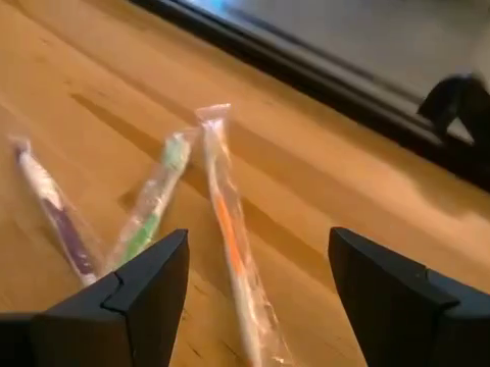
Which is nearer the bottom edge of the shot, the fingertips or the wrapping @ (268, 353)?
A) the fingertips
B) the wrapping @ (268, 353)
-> B) the wrapping @ (268, 353)
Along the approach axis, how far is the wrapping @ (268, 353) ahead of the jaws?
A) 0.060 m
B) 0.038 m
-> B) 0.038 m
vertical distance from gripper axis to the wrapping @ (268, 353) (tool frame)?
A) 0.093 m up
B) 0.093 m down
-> B) 0.093 m down
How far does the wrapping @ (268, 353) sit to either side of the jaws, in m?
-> 0.009 m to the right
